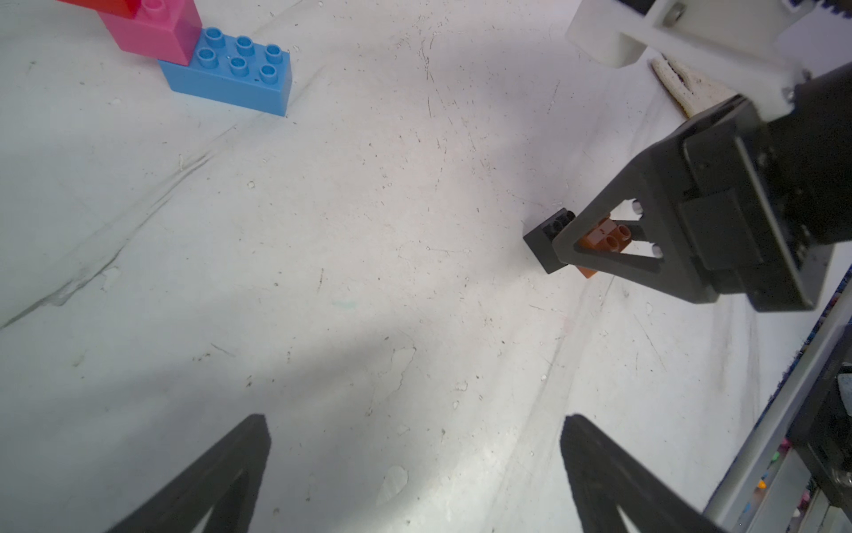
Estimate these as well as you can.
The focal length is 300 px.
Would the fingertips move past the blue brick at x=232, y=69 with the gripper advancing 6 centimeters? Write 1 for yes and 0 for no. 0
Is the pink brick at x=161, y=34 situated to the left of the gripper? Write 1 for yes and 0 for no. 1
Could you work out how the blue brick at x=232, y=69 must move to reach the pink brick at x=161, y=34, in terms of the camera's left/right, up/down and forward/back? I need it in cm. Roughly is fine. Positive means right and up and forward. -2, +0, -2
